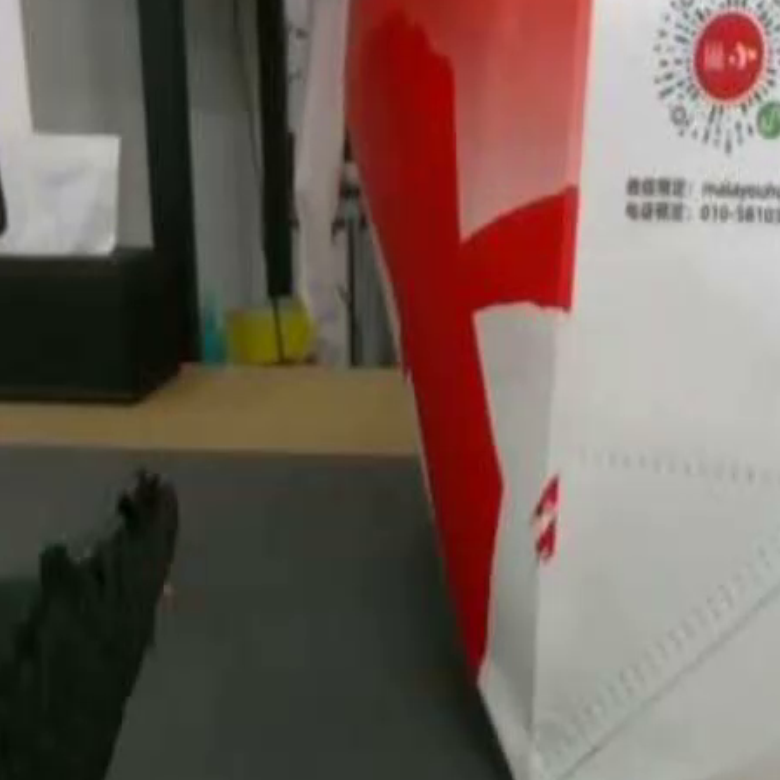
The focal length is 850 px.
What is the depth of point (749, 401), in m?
0.27
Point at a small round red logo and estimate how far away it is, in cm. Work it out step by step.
Location: (732, 56)
Edge pixels: (693, 57), (766, 57)
Size in the image = 766 − 693 = 73 px
Real size ≈ 2.2 cm
Distance from the camera = focal length × real size / size in the image = 850 × 2.2 / 73 = 25.6 cm
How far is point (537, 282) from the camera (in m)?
0.27
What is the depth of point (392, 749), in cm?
35.4
